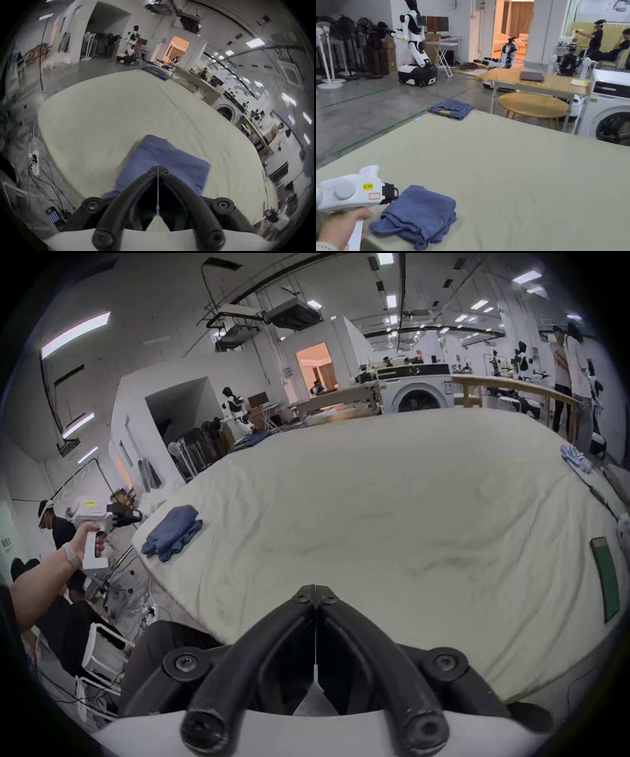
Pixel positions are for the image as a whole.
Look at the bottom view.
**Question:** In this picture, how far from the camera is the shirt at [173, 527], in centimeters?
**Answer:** Roughly 43.6 cm from the viewpoint.

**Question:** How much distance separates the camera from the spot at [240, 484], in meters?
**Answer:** It's roughly 0.618 m from the lens.

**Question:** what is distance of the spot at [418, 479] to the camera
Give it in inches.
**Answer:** Looks like 13.7 in.

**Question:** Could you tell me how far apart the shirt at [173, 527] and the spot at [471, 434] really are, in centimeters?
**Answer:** They're about 97.7 cm apart.

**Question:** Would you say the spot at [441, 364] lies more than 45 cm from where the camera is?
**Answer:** Yes.

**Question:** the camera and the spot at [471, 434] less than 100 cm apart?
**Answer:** Yes.

